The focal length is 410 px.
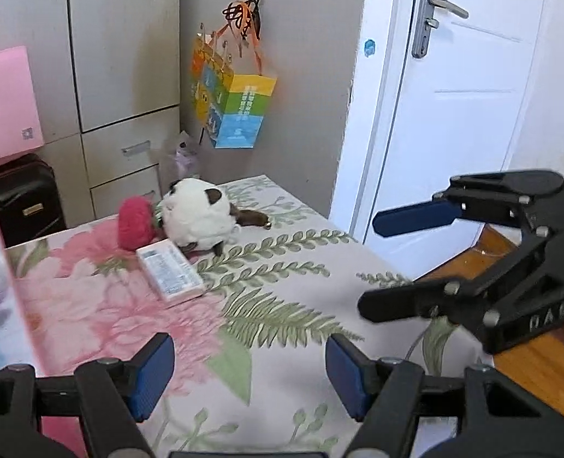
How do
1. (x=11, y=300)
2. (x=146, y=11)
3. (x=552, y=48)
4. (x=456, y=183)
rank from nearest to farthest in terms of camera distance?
(x=456, y=183)
(x=11, y=300)
(x=146, y=11)
(x=552, y=48)

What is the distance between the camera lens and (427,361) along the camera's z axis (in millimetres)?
354

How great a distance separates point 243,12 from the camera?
834 millimetres

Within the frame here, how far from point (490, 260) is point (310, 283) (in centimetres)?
146.3

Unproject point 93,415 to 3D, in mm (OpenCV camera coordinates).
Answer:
(-37, 37, 69)

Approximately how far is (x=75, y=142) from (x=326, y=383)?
39.87 inches

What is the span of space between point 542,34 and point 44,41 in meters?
1.605

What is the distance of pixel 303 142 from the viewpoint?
0.898 meters

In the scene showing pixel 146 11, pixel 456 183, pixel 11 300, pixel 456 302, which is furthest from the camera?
pixel 146 11

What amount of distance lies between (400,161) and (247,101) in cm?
39.4

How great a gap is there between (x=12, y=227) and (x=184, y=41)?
73.8 centimetres

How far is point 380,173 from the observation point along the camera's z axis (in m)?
0.943

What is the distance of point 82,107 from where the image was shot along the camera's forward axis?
99.5 cm

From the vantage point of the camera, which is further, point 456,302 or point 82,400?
point 456,302

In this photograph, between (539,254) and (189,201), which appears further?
(189,201)

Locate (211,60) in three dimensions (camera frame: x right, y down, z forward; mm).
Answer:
(-161, -400, 899)

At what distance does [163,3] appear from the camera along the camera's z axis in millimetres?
1015

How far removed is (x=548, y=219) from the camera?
185 mm

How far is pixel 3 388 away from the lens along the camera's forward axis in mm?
74

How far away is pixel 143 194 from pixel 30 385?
1313 millimetres

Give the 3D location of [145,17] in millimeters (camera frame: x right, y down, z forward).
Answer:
(-372, -606, 997)

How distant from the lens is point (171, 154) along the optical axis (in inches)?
48.70

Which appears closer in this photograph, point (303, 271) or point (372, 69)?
point (303, 271)
